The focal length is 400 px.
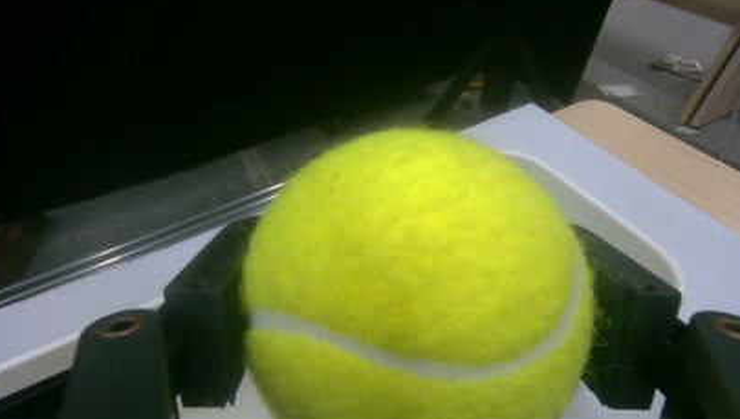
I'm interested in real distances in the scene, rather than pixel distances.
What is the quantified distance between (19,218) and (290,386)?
1331 millimetres

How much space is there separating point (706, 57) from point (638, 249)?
214.5cm

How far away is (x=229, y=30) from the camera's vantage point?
920 mm

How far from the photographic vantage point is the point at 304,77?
110.3 cm

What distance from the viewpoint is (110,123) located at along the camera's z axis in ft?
3.138

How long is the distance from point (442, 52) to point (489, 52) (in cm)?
16.9

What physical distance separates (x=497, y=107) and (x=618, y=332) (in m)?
1.507

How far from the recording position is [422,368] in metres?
0.054

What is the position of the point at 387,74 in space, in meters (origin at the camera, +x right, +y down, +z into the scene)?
(0.053, -0.414, 1.217)

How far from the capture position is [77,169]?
1001mm

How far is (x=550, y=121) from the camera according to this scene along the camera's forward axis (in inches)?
14.75

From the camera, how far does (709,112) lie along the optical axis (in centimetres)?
137.5

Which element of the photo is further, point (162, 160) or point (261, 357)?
point (162, 160)

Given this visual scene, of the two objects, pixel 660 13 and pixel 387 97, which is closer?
pixel 387 97

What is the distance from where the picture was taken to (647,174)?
34.9 centimetres

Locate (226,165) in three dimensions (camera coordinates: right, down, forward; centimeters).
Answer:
(-47.3, -14.5, 130.4)

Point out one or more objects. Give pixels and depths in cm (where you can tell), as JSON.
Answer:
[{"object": "white tray", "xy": [618, 235], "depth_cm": 16.3}, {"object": "tennis ball", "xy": [418, 286]}]

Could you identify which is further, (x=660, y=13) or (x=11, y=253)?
(x=660, y=13)
